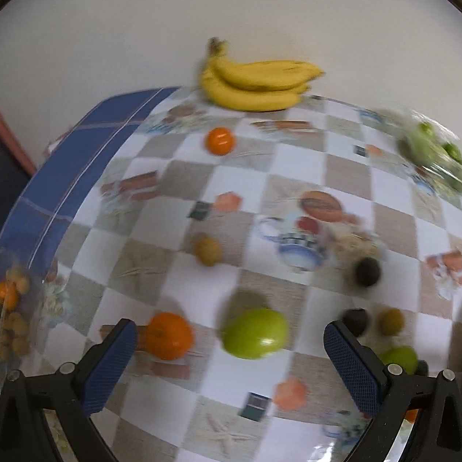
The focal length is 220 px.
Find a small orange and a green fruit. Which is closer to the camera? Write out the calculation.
Small orange: at (220, 142), depth ≈ 24.9 cm
Green fruit: at (258, 333), depth ≈ 15.3 cm
Compare the depths: 15.3 < 24.9
Answer: green fruit
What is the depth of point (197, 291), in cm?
20.5
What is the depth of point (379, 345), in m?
0.164
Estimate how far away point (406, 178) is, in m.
0.233
